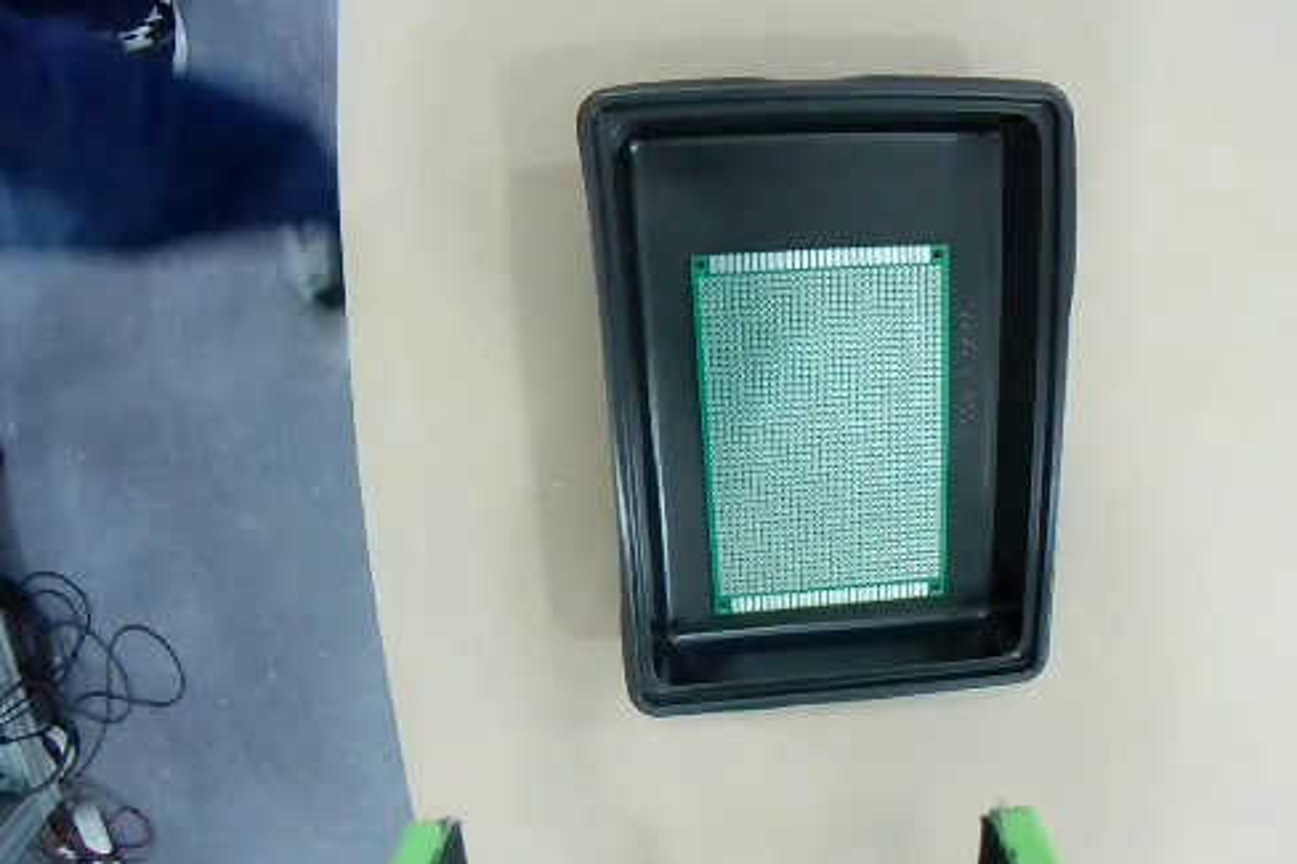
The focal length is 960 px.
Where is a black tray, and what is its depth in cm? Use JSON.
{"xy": [702, 168], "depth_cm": 26.7}
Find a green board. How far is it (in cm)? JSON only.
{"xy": [819, 341], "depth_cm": 29.0}
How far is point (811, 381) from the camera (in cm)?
29.4
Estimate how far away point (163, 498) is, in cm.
118.3
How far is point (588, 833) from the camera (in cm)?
35.8
